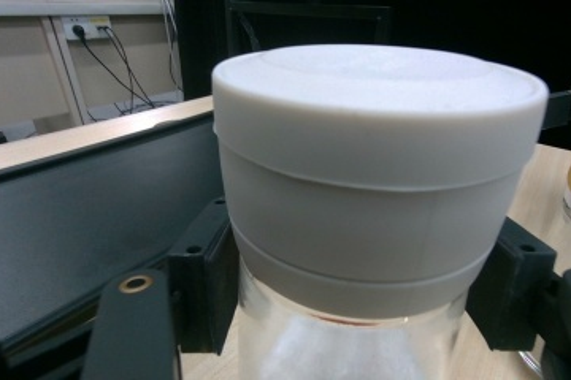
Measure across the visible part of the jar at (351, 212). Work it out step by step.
True size ~ 5.2 cm
Edges: (229, 212), (506, 212)
Size in the image = 506 - 229 = 277 px
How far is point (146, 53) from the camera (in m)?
1.50
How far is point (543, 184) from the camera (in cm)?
32.0
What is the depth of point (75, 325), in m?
0.16
